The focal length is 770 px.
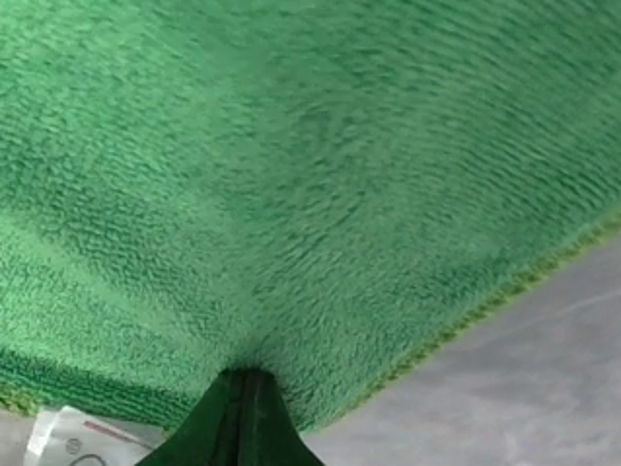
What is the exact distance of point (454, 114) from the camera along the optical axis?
98 mm

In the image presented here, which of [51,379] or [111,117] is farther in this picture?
[51,379]

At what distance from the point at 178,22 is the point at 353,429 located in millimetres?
109

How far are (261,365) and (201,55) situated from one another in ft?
0.21

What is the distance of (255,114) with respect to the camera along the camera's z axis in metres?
0.10

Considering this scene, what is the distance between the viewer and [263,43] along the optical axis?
8.9 cm

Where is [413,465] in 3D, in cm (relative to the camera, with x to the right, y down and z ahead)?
(2.5, 5.7, 18.6)

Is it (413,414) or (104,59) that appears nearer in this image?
(104,59)

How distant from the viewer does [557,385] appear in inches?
6.21

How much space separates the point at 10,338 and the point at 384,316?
0.210 feet

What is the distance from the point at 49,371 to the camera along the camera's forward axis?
0.14 metres

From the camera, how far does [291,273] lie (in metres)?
0.12

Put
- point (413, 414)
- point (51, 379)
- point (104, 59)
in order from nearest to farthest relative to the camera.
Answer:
1. point (104, 59)
2. point (51, 379)
3. point (413, 414)

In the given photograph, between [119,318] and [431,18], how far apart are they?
70mm

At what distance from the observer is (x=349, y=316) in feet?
0.42

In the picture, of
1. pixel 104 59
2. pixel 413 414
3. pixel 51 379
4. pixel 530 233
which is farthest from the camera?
pixel 413 414

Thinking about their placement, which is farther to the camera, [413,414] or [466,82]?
[413,414]

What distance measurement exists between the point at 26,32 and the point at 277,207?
0.131ft

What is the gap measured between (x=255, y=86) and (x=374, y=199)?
0.03 metres

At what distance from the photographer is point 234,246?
114 millimetres

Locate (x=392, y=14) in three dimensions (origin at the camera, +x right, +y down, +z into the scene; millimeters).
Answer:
(9, -24, 87)

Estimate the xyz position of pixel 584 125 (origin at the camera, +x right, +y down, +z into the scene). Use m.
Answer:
(0.035, -0.013, 0.100)

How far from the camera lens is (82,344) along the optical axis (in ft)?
0.43
